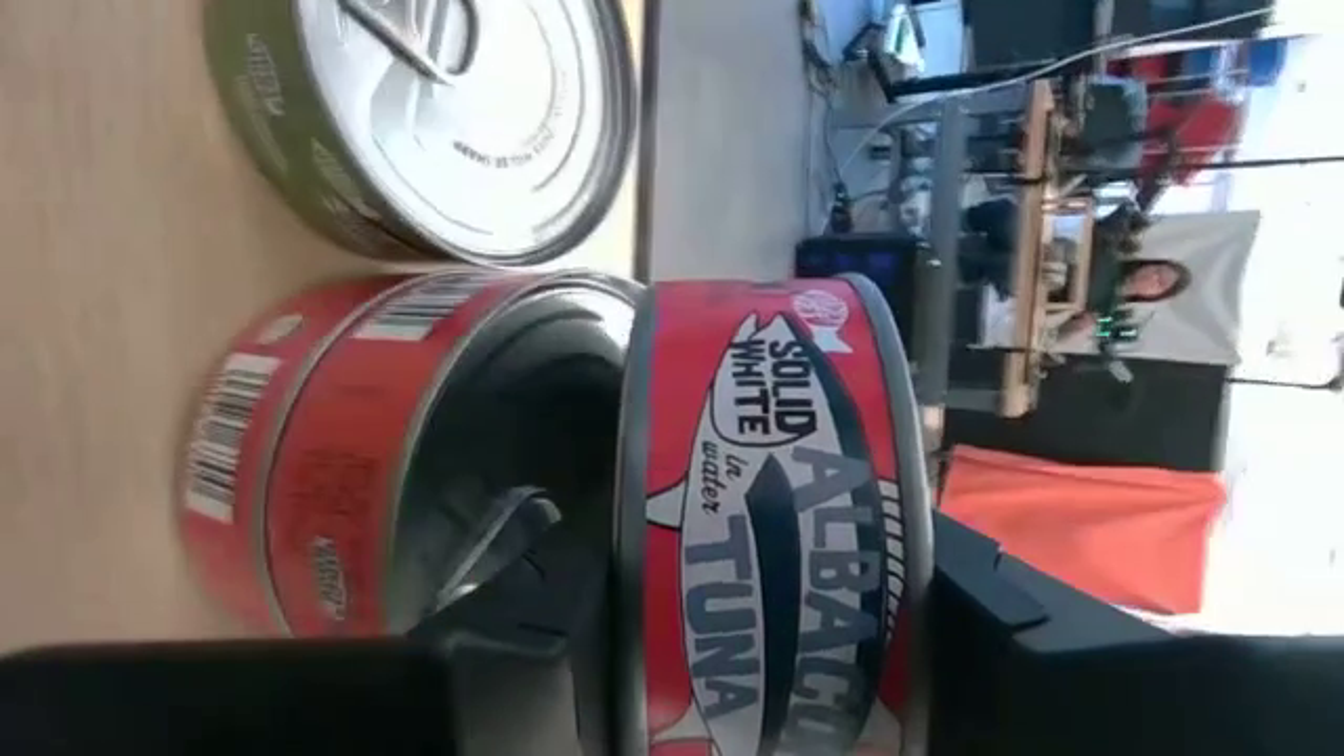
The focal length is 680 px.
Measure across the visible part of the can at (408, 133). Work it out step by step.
Physical span: about 8.1 cm
Opposite edges: (240, 133), (633, 133)
Span in the image = 633 - 240 = 393 px
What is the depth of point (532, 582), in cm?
6.8
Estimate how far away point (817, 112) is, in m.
2.736
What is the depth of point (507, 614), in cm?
6.2
